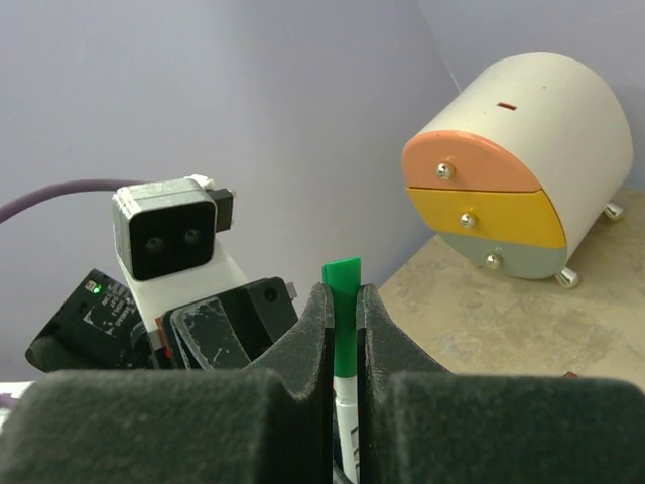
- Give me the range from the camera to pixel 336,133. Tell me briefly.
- About 74.1 cm.
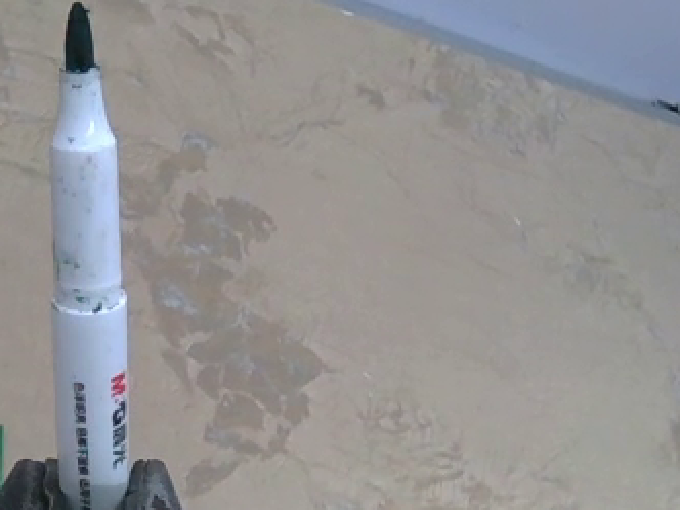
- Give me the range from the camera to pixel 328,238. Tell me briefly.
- About 52.7 cm.
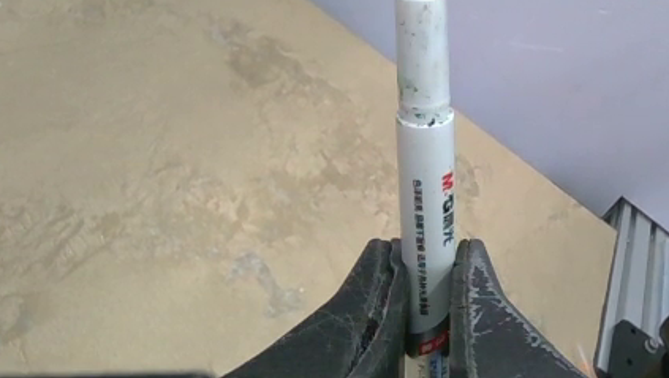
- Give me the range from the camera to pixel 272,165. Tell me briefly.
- About 57.3 cm.
